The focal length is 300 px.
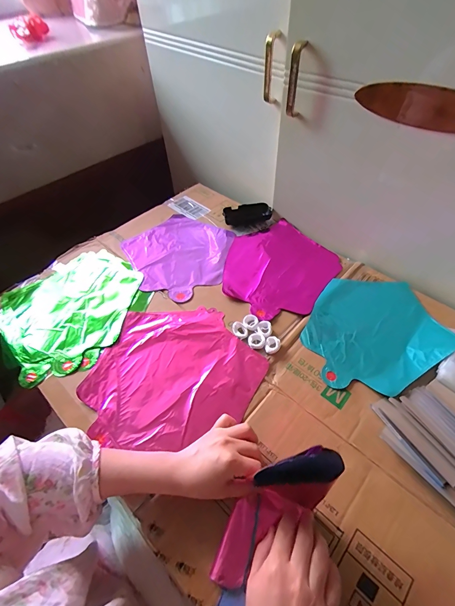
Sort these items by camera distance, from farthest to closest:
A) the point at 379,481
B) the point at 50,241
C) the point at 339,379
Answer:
the point at 50,241 > the point at 339,379 > the point at 379,481

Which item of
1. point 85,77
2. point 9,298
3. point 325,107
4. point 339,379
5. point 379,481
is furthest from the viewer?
point 85,77

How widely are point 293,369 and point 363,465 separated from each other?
154 millimetres

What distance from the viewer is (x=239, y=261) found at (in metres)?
0.632

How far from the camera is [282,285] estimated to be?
58.9 centimetres

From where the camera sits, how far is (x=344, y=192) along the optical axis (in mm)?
615

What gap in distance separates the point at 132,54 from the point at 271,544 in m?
1.260

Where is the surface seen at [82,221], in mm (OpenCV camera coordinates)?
(-515, -290, 1071)

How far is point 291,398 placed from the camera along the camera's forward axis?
0.448 meters

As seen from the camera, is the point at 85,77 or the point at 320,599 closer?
the point at 320,599

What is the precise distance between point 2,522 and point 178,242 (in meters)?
0.535

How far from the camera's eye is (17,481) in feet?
1.031

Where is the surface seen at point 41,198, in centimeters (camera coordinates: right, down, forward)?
(-56.8, -32.0, 91.6)

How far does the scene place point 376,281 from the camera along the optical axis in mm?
595

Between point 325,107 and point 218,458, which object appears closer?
point 218,458

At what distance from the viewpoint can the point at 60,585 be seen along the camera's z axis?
280mm

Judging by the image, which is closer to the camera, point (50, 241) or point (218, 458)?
point (218, 458)

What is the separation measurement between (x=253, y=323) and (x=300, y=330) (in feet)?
0.266

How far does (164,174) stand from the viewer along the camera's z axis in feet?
3.650

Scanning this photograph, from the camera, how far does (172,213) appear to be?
756 mm

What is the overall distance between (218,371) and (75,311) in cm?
29.7

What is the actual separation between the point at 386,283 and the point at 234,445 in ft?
1.439

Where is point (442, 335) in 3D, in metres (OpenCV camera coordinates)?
(0.357, 0.053, 0.499)
